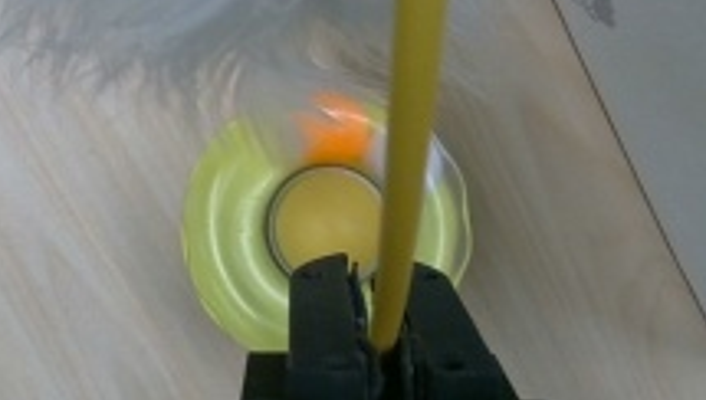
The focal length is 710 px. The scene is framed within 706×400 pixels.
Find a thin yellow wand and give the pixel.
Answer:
[415,90]

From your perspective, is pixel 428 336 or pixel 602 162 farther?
pixel 602 162

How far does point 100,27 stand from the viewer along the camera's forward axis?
0.818 ft

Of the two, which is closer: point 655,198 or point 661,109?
point 661,109

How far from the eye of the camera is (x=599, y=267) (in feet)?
0.91

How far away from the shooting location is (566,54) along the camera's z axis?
0.28m

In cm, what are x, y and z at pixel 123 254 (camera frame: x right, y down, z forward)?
(-8.3, 2.0, 25.1)

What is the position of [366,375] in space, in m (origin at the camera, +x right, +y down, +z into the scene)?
(0.001, 0.021, 0.084)

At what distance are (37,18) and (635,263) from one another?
0.24 meters

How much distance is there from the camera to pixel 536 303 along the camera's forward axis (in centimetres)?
27.3

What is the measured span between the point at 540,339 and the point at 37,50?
21.2cm

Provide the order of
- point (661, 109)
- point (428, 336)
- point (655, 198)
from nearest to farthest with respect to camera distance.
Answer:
point (428, 336) → point (661, 109) → point (655, 198)

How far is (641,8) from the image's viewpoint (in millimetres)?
226

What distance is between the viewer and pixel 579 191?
10.88 inches

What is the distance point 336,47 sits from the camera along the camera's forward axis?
25.9cm

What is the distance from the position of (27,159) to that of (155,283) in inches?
2.48

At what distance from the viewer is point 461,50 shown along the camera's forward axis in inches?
10.65

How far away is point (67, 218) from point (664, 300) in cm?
22.6
